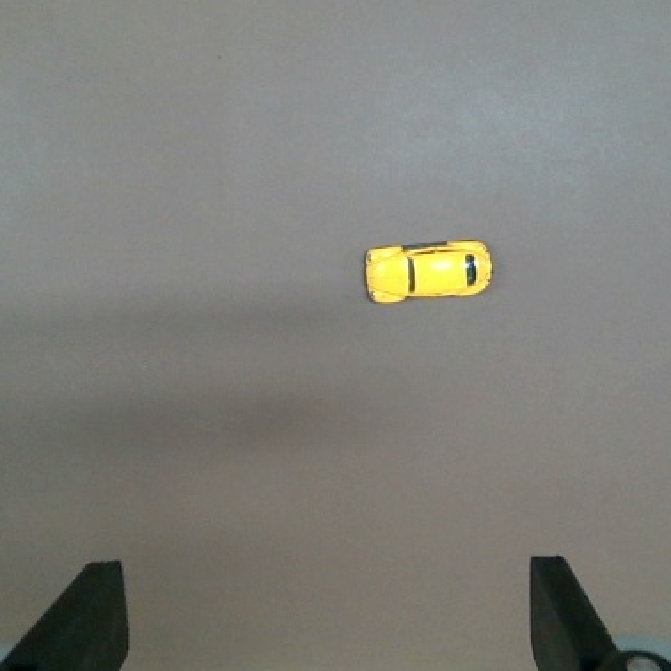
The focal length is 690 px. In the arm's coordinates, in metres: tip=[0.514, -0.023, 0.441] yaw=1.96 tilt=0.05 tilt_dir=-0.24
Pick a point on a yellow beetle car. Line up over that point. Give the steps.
Yellow beetle car: pixel (428, 270)
Going straight down, the gripper lands at: (372, 307)
Offset right in the image ~ 0.047 m
Offset up in the image ~ 0.036 m
Image right, in the arm's axes = (cos(yaw), sin(yaw)) = (cos(1.96), sin(1.96)) = (-0.379, 0.925)
Image up, in the arm's axes = (-sin(yaw), cos(yaw)) = (-0.925, -0.379)
Move = offset right * image right + offset up * image up = 0.047 * (-0.379, 0.925) + 0.036 * (-0.925, -0.379) = (-0.051, 0.030) m
Target = tip + move = (0.514, -0.023) + (-0.051, 0.030) = (0.463, 0.007) m
Length of the move = sqrt((-0.051)**2 + 0.030**2) = 0.059 m
Lined up before moving (within 0.02 m)? 0.059 >= 0.02, so no
